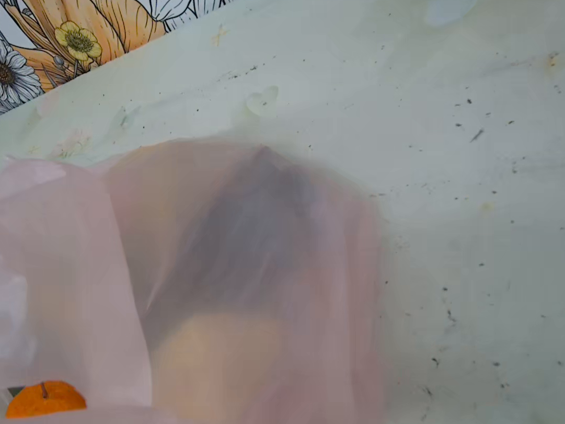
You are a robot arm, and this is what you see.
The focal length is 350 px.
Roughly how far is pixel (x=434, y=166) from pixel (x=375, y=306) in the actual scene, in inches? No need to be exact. roughly 4 inches
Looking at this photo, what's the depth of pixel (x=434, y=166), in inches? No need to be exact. roughly 11 inches
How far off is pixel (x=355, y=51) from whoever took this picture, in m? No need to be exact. roughly 0.35 meters
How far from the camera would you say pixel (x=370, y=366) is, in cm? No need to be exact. roughly 21 centimeters
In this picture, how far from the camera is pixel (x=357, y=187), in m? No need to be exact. roughly 0.28 meters
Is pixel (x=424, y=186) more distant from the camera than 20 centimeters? yes
